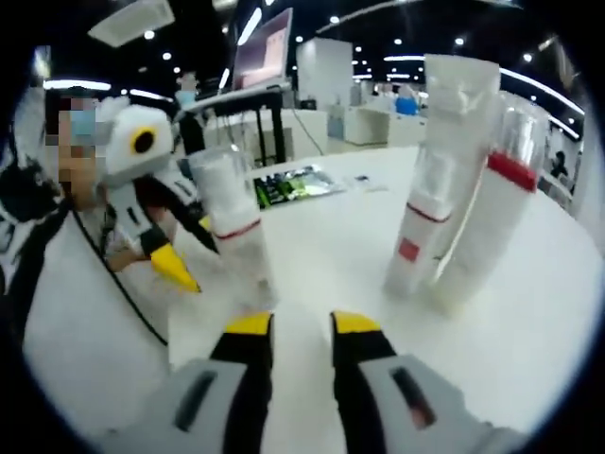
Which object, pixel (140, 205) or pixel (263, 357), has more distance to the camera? pixel (140, 205)
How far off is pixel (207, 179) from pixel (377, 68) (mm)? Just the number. 5849
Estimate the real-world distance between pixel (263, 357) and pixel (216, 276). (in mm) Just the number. 143
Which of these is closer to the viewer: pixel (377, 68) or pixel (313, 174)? pixel (313, 174)
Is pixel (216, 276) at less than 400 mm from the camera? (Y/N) Y
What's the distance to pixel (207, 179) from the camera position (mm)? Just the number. 84
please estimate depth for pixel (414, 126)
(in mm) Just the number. 2021
